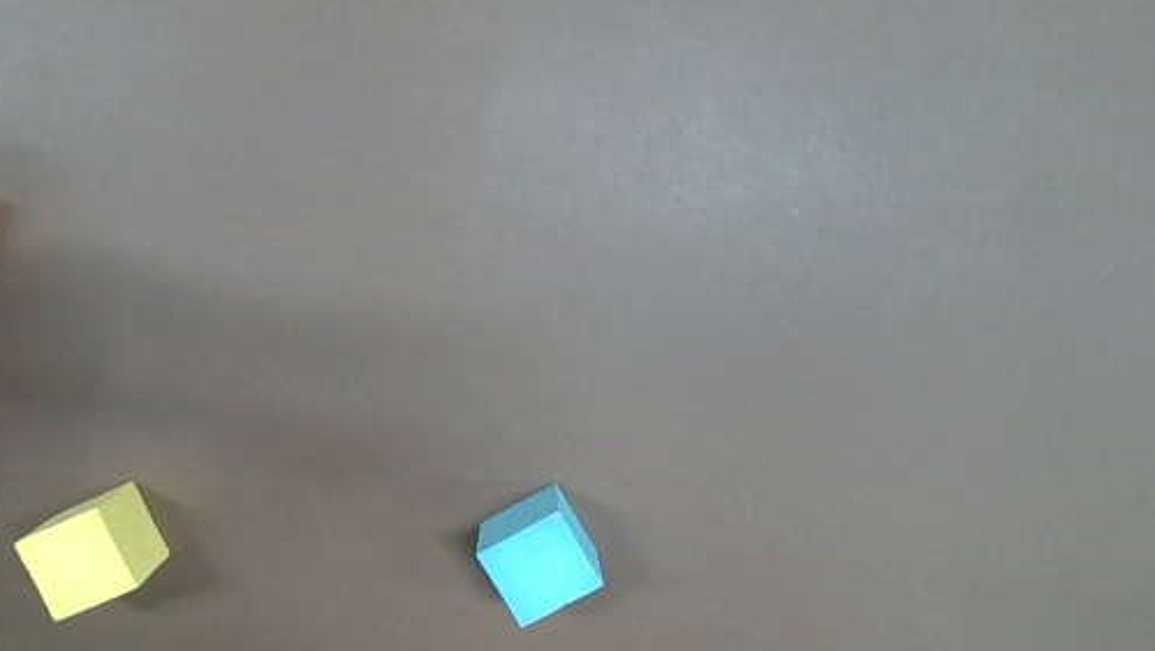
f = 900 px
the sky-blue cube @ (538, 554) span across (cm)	7
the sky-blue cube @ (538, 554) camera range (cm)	57
